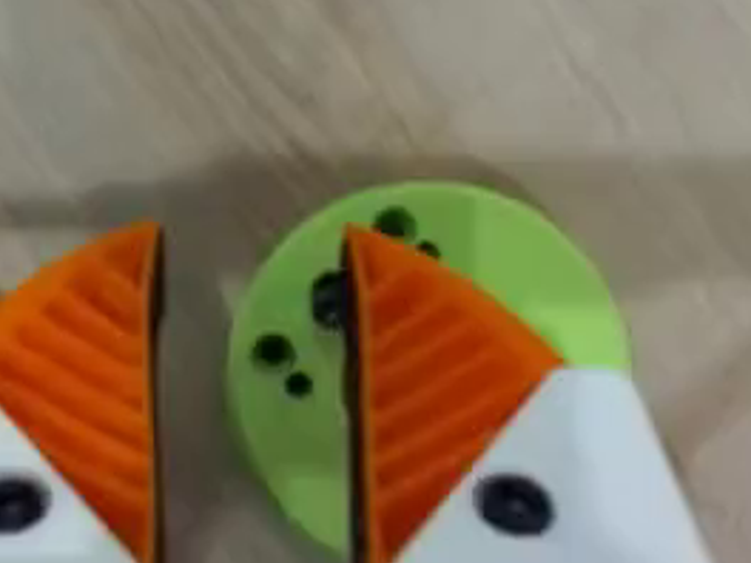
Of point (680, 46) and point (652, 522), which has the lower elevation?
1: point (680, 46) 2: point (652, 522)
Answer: 1
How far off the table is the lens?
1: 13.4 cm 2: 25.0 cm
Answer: 2
